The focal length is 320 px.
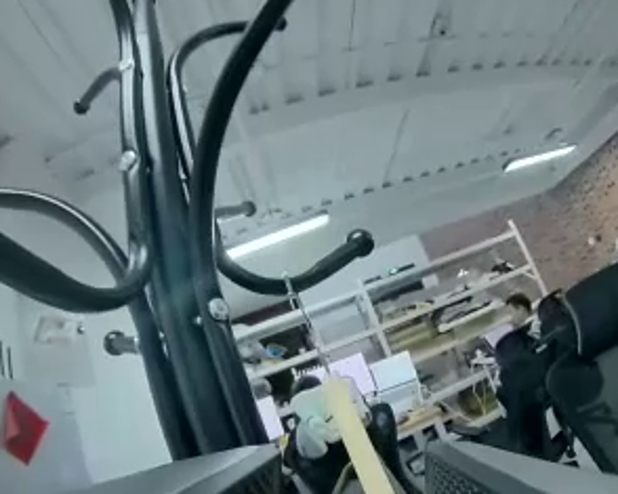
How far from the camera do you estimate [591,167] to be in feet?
10.32

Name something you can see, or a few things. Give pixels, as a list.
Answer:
- hanger (364, 463)

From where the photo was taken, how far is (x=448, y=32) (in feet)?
5.66

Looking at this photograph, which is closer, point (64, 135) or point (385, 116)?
point (64, 135)

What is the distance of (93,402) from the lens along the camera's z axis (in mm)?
1331

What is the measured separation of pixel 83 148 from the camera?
1694mm

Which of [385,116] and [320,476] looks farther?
[385,116]

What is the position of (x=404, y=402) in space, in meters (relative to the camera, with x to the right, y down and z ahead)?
(0.674, 1.105, 2.013)

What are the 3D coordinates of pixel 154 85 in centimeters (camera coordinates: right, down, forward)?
(-10.5, -11.0, 19.6)

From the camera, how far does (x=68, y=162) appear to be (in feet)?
5.68

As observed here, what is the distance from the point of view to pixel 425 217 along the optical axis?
12.167 ft

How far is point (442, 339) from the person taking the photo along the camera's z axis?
8.904 feet

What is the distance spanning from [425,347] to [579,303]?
7.768 feet

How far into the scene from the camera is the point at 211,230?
15.9cm

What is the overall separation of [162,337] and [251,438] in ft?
0.21

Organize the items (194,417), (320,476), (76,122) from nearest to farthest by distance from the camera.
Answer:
(194,417)
(320,476)
(76,122)

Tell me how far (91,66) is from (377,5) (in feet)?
4.81

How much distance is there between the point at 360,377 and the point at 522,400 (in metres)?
1.31
